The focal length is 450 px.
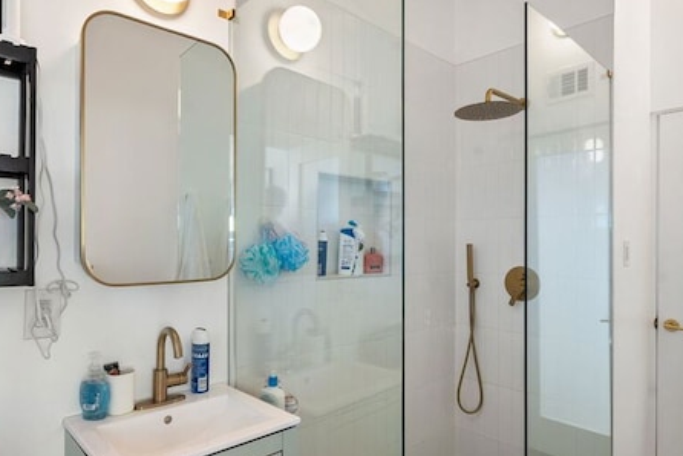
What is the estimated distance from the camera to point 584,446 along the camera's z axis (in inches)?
71.2

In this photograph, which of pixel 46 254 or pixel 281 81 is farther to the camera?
pixel 281 81

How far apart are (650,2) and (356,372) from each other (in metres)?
2.55

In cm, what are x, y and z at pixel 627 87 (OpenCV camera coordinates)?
(136, -66, 222)

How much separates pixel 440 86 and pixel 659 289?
1.61 metres

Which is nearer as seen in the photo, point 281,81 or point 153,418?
point 153,418

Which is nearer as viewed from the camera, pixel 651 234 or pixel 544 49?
pixel 544 49

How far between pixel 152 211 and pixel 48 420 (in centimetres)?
67

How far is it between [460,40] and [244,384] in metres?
2.15

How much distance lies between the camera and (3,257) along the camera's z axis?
3.78ft

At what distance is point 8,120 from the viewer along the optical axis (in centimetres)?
118

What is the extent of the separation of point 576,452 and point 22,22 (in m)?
2.39

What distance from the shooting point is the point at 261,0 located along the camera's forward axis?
1.67 metres

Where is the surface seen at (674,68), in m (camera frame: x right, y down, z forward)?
(1.71, -0.82, 2.42)

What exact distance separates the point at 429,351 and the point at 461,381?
314 millimetres

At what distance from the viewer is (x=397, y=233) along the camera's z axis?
1526 millimetres

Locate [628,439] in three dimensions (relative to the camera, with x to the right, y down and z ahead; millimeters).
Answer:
(1411, 1048, 2187)

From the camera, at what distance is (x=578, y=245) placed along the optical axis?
1.87m

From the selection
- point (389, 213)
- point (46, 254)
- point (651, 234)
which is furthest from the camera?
point (651, 234)

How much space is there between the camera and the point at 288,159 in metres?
1.59

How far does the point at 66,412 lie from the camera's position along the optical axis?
4.07 feet

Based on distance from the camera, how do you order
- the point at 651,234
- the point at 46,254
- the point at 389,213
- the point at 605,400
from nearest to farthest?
the point at 46,254, the point at 389,213, the point at 605,400, the point at 651,234

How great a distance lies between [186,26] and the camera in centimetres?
158
